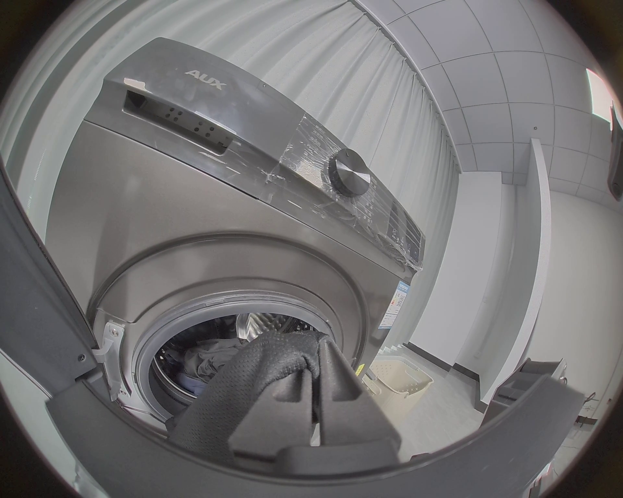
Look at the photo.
Prompt: Could you estimate how far the surface at column 176, row 166 is from the camera (centimetres)?
Response: Approximately 11.3 centimeters

Prompt: Which is at less depth: the surface at column 281, row 231 or the surface at column 371, row 326?
Response: The surface at column 281, row 231

Prompt: Estimate the true distance between the surface at column 176, row 166 and the surface at column 378, row 392. [centimetres]
Response: Approximately 84.4 centimeters

Prompt: Which is nearer in depth, the surface at column 378, row 392 or the surface at column 428, row 165?
Response: The surface at column 378, row 392

Prompt: How far from the camera would you say the surface at column 299, row 191 is (centimetres)?
Response: Approximately 17.5 centimeters

